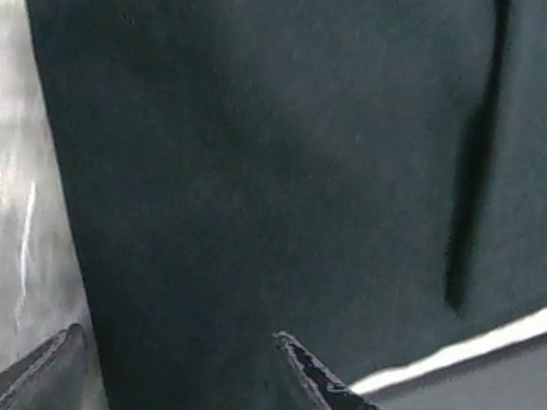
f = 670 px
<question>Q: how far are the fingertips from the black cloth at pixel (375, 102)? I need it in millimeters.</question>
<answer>Approximately 81 mm.</answer>
